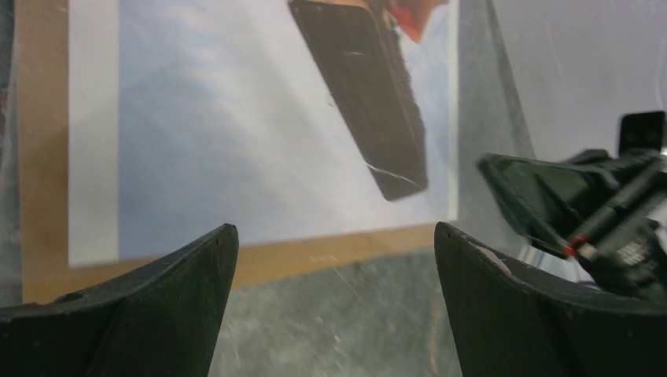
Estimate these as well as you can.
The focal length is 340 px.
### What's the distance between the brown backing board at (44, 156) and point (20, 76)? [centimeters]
Best guess: 3.1 cm.

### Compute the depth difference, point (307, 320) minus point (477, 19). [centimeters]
Just about -14.7 cm.

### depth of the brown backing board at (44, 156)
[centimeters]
Depth: 13.4 cm.

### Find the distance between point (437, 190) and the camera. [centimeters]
32.0 cm or so.

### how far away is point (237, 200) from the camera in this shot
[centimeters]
I'd say 18.8 cm.

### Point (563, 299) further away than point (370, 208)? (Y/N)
N

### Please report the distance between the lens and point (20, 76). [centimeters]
It's about 12.9 cm away.

